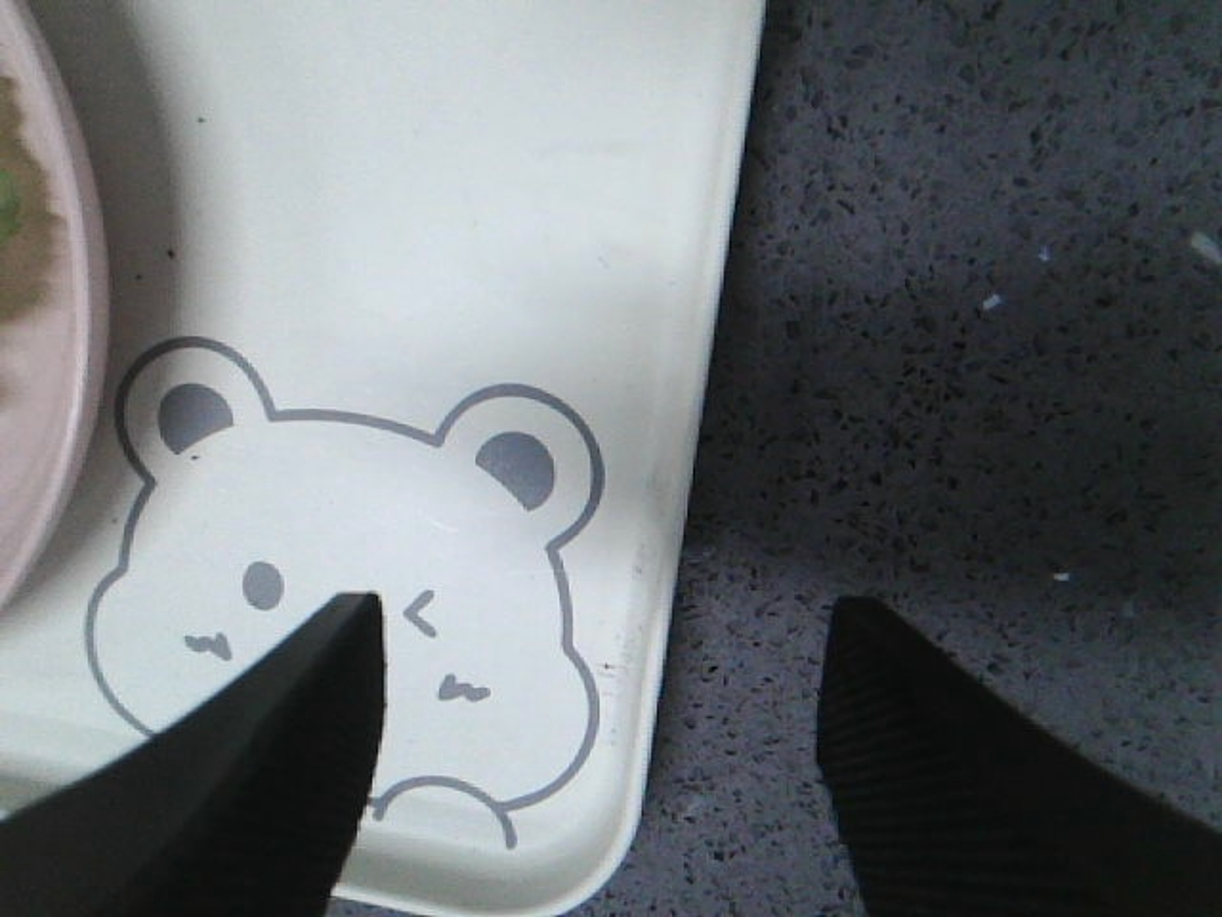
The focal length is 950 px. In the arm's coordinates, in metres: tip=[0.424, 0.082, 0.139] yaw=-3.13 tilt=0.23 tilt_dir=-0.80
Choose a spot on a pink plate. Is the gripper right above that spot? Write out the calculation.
Pink plate: at (52, 310)
Going straight down, the gripper lands at: (658, 514)
Gap right in the image ≈ -0.130 m
Gap up in the image ≈ 0.036 m
Image right, in the arm's axes = (cos(yaw), sin(yaw)) = (cos(-3.13), sin(-3.13)) = (-1.000, -0.012)
Image up, in the arm's axes = (-sin(yaw), cos(yaw)) = (0.012, -1.000)
Move = gap right * image right + gap up * image up = -0.130 * (-1.000, -0.012) + 0.036 * (0.012, -1.000) = (0.130, -0.034) m
Goal = tip + move = (0.424, 0.082) + (0.130, -0.034) = (0.554, 0.048) m
Length of the move = sqrt(0.130^2 + (-0.034)^2) = 0.134 m
Lined up (within 0.02 m)? 0.134 >= 0.02, so no
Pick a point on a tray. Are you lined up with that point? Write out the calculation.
Tray: at (417, 234)
Going straight down, the gripper lands at: (658, 514)
Gap right in the image ≈ -0.050 m
Gap up in the image ≈ 0.054 m
Image right, in the arm's axes = (cos(yaw), sin(yaw)) = (cos(-3.13), sin(-3.13)) = (-1.000, -0.012)
Image up, in the arm's axes = (-sin(yaw), cos(yaw)) = (0.012, -1.000)
Move = gap right * image right + gap up * image up = -0.050 * (-1.000, -0.012) + 0.054 * (0.012, -1.000) = (0.051, -0.053) m
Goal = tip + move = (0.424, 0.082) + (0.051, -0.053) = (0.475, 0.029) m
Length of the move = sqrt(0.051^2 + (-0.053)^2) = 0.074 m
Lined up (within 0.02 m)? 0.074 >= 0.02, so no
